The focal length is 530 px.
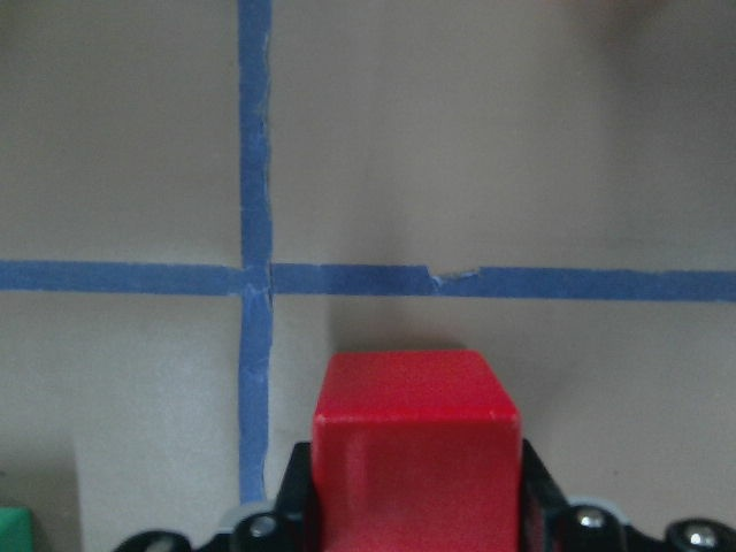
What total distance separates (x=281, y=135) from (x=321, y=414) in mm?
86

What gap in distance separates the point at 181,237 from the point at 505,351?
0.110 meters

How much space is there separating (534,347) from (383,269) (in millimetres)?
55

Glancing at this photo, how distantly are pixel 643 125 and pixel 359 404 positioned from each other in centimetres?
11.9

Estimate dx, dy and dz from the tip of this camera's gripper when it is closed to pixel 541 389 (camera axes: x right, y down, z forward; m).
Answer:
(0.044, -0.021, 0.015)

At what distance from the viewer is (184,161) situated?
16.6 centimetres

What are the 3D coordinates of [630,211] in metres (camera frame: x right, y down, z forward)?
(0.081, -0.020, 0.166)

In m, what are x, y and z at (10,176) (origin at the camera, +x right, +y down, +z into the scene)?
(-0.113, -0.031, 0.167)

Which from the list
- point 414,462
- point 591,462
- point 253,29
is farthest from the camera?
point 591,462

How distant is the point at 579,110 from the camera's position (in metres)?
0.161

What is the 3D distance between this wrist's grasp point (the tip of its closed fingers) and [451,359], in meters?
0.035

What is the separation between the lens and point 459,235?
16.8 cm

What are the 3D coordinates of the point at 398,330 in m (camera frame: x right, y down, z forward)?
(0.009, 0.018, 0.173)

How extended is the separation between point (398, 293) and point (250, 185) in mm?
58

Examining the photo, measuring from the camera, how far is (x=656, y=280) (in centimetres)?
16.9

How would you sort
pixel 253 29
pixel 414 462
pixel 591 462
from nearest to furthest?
pixel 414 462
pixel 253 29
pixel 591 462

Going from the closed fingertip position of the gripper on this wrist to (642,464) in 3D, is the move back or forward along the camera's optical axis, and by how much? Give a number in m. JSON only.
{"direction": "forward", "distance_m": 0.019}

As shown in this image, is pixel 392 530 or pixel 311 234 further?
pixel 311 234

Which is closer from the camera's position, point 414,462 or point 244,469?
point 414,462

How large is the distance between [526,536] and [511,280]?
0.242 ft

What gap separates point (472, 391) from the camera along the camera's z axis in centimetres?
13.4

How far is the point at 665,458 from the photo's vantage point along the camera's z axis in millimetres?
178

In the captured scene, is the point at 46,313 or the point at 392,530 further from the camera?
the point at 46,313

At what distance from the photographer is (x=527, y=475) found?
13.1 centimetres

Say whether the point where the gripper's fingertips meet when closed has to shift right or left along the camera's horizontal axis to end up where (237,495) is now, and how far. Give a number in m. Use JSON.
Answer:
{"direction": "left", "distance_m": 0.057}

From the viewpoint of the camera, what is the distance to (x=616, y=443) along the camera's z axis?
0.178m

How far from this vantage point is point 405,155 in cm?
16.4
